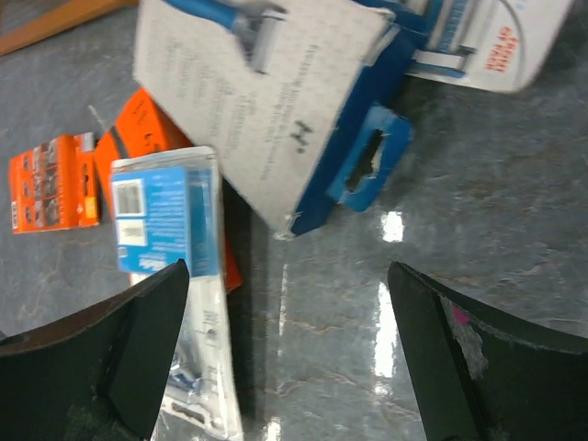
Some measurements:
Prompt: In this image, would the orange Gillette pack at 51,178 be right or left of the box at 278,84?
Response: left

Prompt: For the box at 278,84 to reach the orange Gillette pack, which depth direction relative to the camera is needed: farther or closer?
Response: farther

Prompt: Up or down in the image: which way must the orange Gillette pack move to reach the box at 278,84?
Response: up

